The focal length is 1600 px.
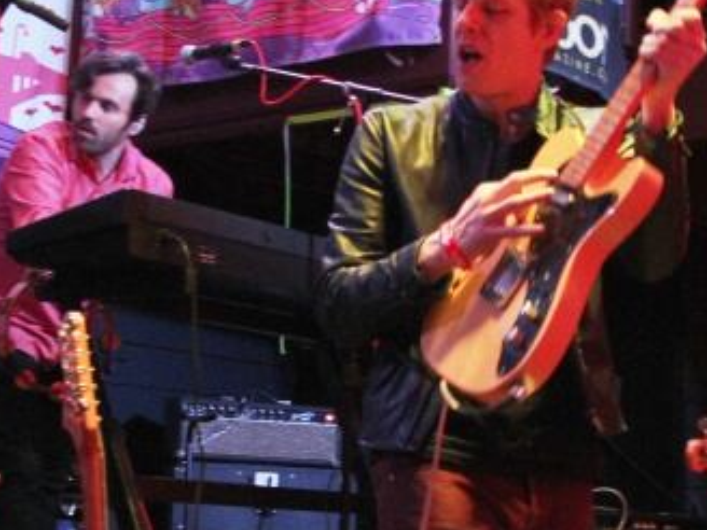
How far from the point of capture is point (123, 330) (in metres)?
8.30

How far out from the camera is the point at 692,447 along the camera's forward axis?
4454mm

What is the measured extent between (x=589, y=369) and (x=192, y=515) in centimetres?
326

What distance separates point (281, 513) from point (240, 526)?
7.5 inches

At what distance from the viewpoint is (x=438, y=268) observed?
2.37 metres

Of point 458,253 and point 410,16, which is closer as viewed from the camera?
point 458,253

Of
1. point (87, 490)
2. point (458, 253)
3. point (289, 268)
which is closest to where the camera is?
point (458, 253)

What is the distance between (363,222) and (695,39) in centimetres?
62

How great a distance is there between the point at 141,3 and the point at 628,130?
4707 millimetres

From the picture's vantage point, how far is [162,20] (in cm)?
687

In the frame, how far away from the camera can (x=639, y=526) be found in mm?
5136

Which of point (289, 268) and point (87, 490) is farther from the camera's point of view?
point (289, 268)

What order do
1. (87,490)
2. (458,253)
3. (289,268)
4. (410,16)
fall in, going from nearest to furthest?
1. (458,253)
2. (87,490)
3. (289,268)
4. (410,16)

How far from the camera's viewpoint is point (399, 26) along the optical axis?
20.8 feet

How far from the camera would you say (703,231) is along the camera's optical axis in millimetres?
8830

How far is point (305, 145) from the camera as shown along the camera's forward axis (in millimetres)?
7853

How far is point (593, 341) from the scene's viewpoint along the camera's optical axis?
2.52 metres

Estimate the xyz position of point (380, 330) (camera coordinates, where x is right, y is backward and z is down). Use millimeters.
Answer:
(42, -2557, 105)

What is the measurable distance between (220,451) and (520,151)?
3932 millimetres

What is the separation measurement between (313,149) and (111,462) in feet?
14.2

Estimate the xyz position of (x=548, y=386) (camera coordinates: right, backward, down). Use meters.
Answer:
(0.30, -2.49, 0.19)

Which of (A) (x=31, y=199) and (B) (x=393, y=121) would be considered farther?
(A) (x=31, y=199)

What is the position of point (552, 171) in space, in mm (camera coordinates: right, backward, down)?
(291, -2389, -137)
